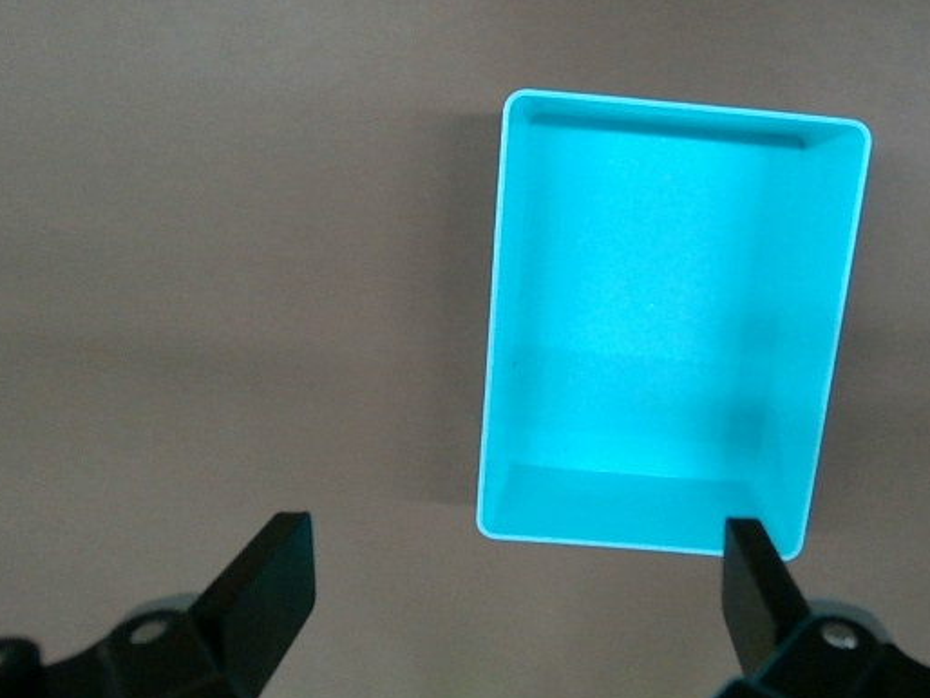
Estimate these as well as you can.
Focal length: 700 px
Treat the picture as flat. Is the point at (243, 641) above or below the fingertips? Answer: below
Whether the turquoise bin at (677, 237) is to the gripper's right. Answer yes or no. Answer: yes
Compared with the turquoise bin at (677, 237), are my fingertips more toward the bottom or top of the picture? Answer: bottom
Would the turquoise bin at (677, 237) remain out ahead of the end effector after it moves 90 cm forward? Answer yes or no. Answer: no
